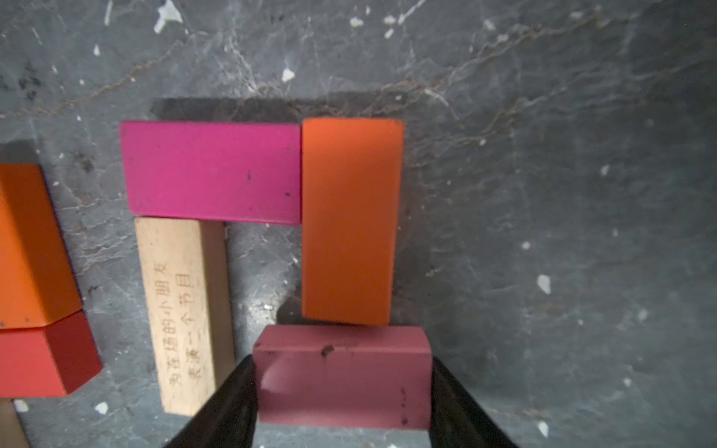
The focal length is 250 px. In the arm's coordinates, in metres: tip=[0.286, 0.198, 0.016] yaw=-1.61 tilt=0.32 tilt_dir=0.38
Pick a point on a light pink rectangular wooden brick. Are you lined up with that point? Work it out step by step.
Light pink rectangular wooden brick: at (343, 381)
Spot straight below the gripper: (347, 367)
Error right in the image ~ 0.000 m
Error up in the image ~ 0.004 m
Image right, in the arm's axes = (cos(yaw), sin(yaw)) = (cos(-1.61), sin(-1.61)) = (-0.039, -0.999)
Image up, in the arm's axes = (-sin(yaw), cos(yaw)) = (0.999, -0.039)
Move = error right * image right + error up * image up = 0.000 * (-0.039, -0.999) + 0.004 * (0.999, -0.039) = (0.004, 0.000) m
New position = tip + move = (0.286, 0.198) + (0.004, 0.000) = (0.290, 0.198) m
Distance to move = sqrt(0.004**2 + 0.000**2) = 0.004 m
Lined up (within 0.02 m)? 0.004 < 0.02, so yes
